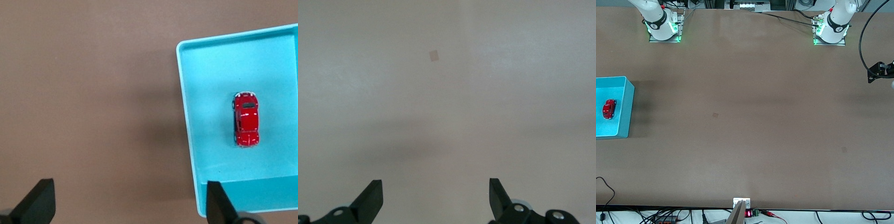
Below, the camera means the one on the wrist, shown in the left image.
Tell me if the toy at x=246, y=119 would slide into a 11cm opening without touching the sides. True or false? true
How much does the toy at x=246, y=119 measure along its longest side? Reply in plain English. I'd put the toy at x=246, y=119 at 10.7cm.
From where this photo was taken, how far away is the toy at x=246, y=119? Reply in plain English. Its depth is about 49.5cm.
